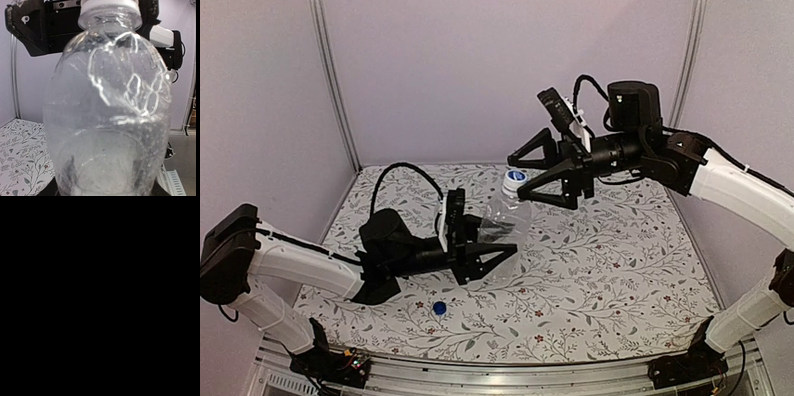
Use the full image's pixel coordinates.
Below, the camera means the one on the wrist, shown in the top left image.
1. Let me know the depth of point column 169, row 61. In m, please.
Maybe 0.39m.
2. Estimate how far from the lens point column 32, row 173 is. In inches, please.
15in from the camera.
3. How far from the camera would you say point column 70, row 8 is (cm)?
13cm, roughly.
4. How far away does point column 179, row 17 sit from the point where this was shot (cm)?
Approximately 54cm.
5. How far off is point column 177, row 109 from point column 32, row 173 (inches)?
About 29in apart.
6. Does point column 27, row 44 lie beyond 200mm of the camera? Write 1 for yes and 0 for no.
0
